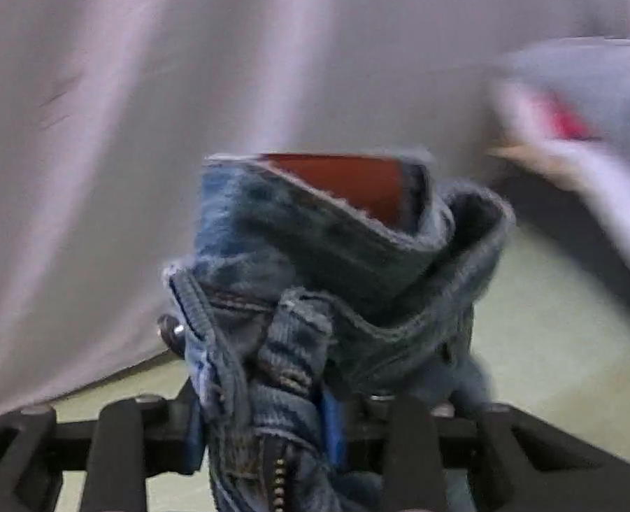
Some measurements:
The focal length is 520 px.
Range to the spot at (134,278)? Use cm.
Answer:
56.2 cm
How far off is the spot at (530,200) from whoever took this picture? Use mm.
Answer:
548 mm
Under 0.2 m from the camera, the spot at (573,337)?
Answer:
No
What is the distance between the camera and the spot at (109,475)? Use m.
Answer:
0.065 m
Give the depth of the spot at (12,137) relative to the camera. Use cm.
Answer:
45.8 cm
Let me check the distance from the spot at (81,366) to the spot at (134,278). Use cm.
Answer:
14.2 cm
